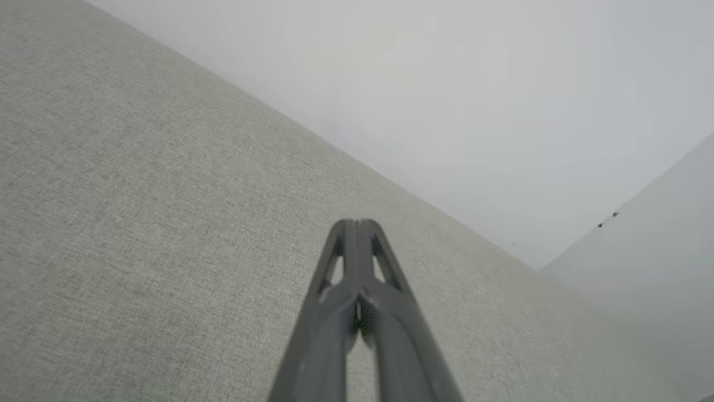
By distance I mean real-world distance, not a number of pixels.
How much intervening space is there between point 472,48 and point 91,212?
1.925 ft

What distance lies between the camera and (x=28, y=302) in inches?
7.16

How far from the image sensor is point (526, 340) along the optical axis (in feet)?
1.340

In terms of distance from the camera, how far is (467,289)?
41.2cm

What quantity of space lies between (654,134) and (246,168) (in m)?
0.766

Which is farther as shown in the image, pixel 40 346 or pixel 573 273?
pixel 573 273

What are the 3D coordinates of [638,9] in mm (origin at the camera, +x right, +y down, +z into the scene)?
(446, -303, 601)

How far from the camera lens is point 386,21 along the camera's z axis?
608 millimetres

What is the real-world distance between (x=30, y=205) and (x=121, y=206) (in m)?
0.045

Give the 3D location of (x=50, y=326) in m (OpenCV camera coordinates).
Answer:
(-0.138, 0.057, 0.181)

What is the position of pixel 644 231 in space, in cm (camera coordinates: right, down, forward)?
(61.9, 6.6, 86.0)

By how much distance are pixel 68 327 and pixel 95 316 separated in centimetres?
1.2

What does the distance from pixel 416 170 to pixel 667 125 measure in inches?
18.55

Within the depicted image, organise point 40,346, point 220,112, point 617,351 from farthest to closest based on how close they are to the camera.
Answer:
point 617,351 > point 220,112 > point 40,346

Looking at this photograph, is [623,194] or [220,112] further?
[623,194]

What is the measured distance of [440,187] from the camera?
0.788 m

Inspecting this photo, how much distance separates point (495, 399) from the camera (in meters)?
0.316

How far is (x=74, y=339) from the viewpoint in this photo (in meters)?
0.183

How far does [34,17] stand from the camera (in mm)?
335

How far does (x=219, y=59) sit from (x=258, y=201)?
1.373ft

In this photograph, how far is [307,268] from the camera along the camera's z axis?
0.295 m

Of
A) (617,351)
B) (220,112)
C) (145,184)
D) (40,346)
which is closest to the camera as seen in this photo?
(40,346)
